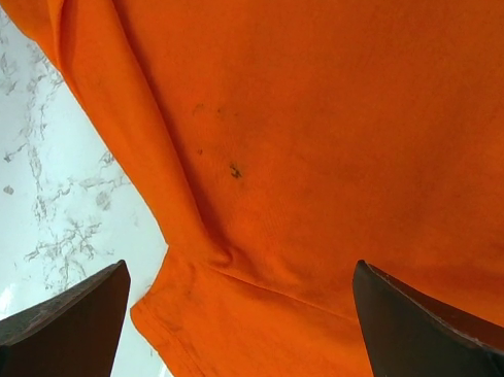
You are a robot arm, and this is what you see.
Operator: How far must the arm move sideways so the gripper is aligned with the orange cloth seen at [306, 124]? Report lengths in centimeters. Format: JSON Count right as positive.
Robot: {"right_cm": 3.7}
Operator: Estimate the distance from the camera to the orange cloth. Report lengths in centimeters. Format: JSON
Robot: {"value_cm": 22.0}
